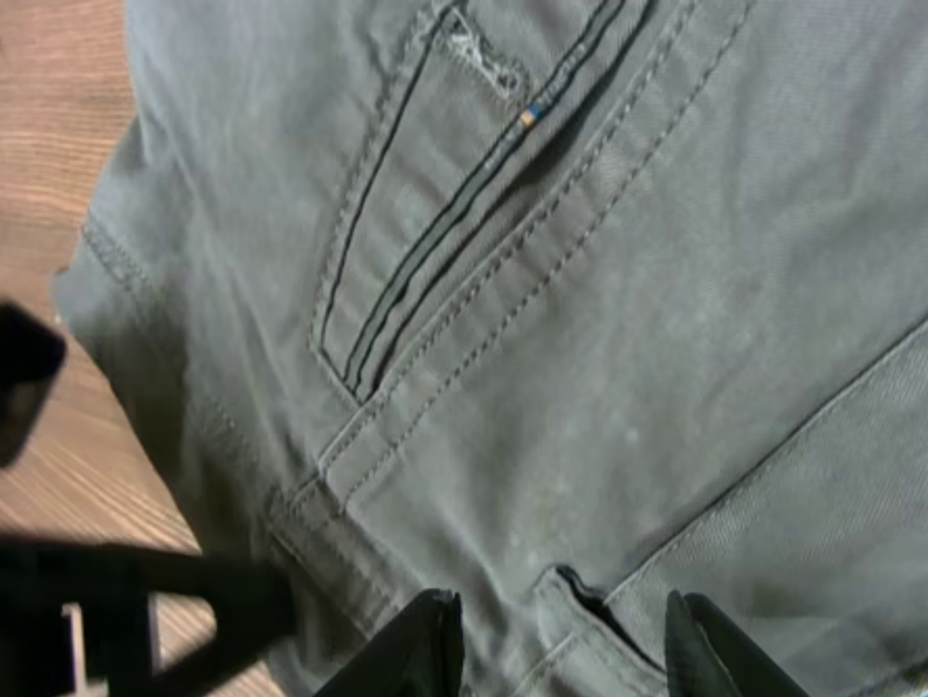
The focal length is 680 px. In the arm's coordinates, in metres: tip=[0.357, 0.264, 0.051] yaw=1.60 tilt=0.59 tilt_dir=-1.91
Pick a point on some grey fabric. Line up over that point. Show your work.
Grey fabric: at (799, 362)
Where the gripper would land: (714, 484)
Error right in the image ~ 0.015 m
Error up in the image ~ 0.028 m
Image right, in the arm's axes = (cos(yaw), sin(yaw)) = (cos(1.60), sin(1.60)) = (-0.029, 1.000)
Image up, in the arm's axes = (-sin(yaw), cos(yaw)) = (-1.000, -0.029)
Move = error right * image right + error up * image up = 0.015 * (-0.029, 1.000) + 0.028 * (-1.000, -0.029) = (-0.028, 0.014) m
New position = tip + move = (0.357, 0.264) + (-0.028, 0.014) = (0.329, 0.278) m
Distance to move = sqrt((-0.028)**2 + 0.014**2) = 0.031 m
Lined up before moving (within 0.02 m)? 0.031 >= 0.02, so no
